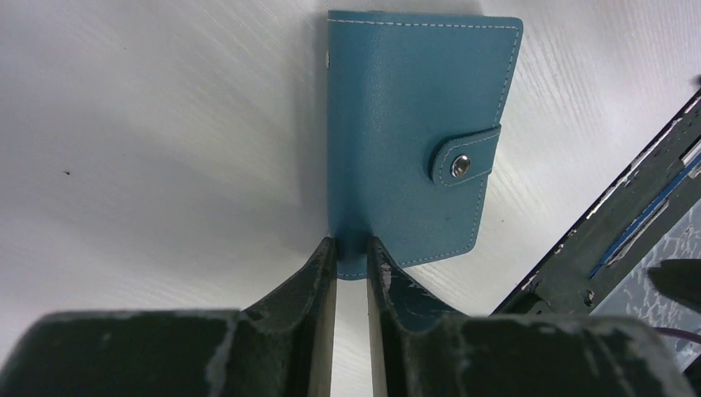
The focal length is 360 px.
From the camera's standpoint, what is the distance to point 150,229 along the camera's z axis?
130 mm

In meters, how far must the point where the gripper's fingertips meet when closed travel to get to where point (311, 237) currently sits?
0.022

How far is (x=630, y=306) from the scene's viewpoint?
357mm

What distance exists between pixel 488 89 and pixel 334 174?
6.6 cm

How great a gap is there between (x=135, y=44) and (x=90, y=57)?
0.013m

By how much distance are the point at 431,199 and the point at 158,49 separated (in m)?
0.109

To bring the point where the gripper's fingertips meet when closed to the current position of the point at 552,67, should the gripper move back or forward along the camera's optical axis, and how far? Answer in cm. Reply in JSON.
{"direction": "forward", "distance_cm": 3.0}

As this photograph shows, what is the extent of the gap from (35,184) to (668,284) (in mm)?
219

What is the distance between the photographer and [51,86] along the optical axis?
10.1 cm

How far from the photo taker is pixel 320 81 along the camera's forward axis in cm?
13.3

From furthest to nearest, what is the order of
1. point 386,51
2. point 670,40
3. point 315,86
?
1. point 670,40
2. point 315,86
3. point 386,51

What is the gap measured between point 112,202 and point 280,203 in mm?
59

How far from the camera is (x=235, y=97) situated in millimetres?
123

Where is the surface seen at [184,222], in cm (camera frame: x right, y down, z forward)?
(-6.5, 0.8, 13.4)

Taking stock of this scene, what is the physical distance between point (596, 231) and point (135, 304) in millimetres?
297

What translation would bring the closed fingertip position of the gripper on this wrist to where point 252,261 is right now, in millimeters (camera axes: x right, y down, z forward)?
(-43, 8, 5)

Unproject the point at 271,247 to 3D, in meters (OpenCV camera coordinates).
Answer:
(-0.037, 0.021, 0.156)

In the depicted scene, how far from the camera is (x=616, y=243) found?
0.933 feet

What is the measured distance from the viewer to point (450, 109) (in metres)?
0.131

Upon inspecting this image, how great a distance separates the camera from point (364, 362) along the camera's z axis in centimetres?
22.0

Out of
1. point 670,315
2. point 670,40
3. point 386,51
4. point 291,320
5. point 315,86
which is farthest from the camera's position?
point 670,315

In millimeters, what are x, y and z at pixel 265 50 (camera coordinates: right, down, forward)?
(-31, -50, 121)

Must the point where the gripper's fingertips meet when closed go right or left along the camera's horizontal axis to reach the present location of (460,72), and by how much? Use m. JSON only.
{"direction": "right", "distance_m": 0.039}

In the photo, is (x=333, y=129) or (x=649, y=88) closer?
(x=333, y=129)

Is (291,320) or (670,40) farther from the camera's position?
(670,40)

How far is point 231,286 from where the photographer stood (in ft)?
0.509

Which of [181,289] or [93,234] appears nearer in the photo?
[93,234]
